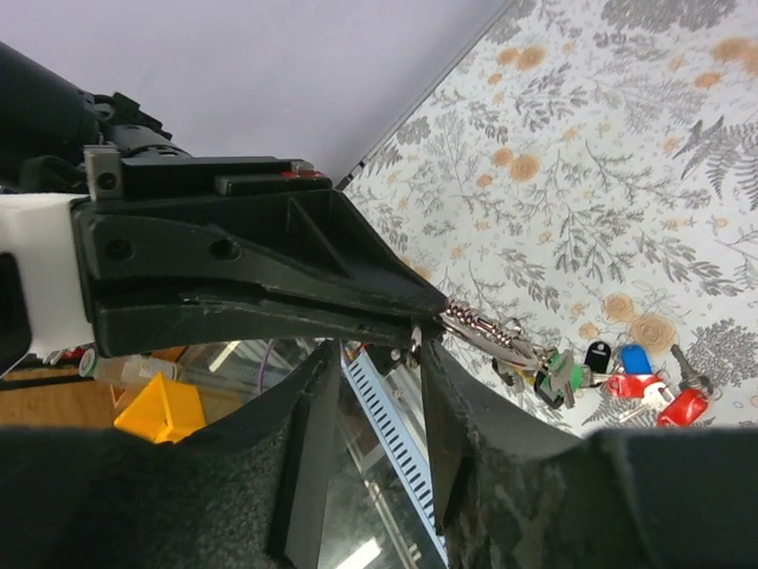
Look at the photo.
- As seen from the camera, a string stretched from the red plastic-headed key @ <685, 409> to the gripper would run in which direction, left or right?
= left
- If the red plastic-headed key @ <685, 409> slid straight toward the gripper, which way would it move across this image, right or left?
= left
- Would the test x < width / 2 evaluate to true for the blue key @ <635, 362>?
= no
